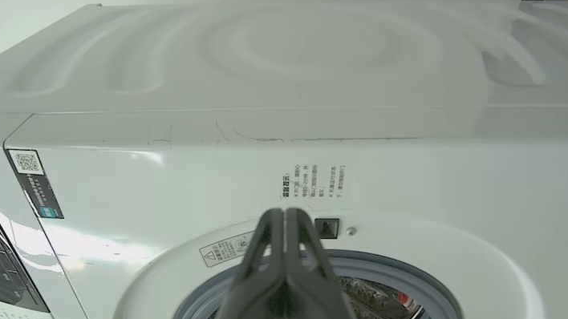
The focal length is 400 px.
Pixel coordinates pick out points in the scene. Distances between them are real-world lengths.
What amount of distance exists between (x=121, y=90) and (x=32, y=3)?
0.649 meters

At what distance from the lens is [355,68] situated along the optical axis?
0.428 m

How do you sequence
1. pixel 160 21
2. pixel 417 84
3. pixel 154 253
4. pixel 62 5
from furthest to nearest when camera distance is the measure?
1. pixel 62 5
2. pixel 160 21
3. pixel 417 84
4. pixel 154 253

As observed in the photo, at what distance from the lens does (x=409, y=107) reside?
1.112 ft

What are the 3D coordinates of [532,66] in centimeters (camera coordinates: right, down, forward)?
(26.6, -9.9, 43.2)

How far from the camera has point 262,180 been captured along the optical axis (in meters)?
0.304

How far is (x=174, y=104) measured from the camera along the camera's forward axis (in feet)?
1.110

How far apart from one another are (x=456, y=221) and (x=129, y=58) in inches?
14.85

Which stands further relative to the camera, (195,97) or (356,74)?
(356,74)

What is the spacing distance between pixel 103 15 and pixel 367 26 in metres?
0.424

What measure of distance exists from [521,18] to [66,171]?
0.706 metres

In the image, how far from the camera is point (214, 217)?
321 millimetres

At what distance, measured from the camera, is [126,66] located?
0.427 m

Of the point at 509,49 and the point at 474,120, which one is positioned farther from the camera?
the point at 509,49

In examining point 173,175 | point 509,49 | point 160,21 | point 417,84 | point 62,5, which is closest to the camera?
point 173,175

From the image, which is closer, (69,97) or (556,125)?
(556,125)

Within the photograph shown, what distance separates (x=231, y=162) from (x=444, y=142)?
157mm

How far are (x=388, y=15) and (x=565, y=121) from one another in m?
0.409

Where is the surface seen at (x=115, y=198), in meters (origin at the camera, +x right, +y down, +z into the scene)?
(-0.133, 0.030, 0.311)

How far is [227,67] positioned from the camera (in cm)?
42.8

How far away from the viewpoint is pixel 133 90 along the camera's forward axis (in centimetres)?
36.8

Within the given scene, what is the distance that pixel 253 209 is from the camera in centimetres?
31.7

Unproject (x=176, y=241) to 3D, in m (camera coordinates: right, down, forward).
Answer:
(-0.092, 0.070, 0.336)
